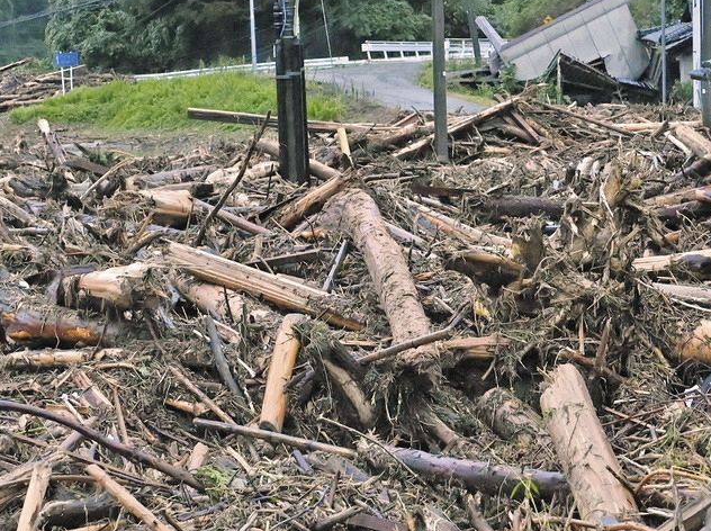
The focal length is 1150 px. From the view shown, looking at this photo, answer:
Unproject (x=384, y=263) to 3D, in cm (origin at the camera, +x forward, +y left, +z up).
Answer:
(900, -23, 1)

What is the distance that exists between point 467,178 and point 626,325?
26.0 ft

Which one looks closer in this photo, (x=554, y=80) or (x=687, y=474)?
(x=687, y=474)

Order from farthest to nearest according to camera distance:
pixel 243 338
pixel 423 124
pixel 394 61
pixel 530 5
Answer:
pixel 530 5, pixel 394 61, pixel 423 124, pixel 243 338

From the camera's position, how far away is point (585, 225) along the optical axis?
25.3 feet

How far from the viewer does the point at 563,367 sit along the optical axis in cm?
669

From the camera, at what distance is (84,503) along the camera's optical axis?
18.7 feet

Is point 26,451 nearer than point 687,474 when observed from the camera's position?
No

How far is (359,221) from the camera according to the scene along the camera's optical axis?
1033 centimetres

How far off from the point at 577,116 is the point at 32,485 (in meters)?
17.0

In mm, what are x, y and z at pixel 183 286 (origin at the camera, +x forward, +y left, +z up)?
(8885, 1286, -159)

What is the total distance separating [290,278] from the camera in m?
9.17

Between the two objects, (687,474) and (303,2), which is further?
(303,2)

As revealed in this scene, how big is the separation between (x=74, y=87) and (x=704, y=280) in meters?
25.4

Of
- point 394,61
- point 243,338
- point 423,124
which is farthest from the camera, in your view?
point 394,61

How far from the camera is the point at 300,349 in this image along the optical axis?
7452mm

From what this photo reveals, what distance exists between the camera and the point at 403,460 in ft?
20.1

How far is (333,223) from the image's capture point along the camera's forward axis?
11.3m

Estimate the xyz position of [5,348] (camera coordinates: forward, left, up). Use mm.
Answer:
(8809, 2571, -613)

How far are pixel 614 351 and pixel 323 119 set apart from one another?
15576 millimetres

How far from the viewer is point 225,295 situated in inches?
339

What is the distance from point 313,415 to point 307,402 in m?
0.17

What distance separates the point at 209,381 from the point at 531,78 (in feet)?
91.3
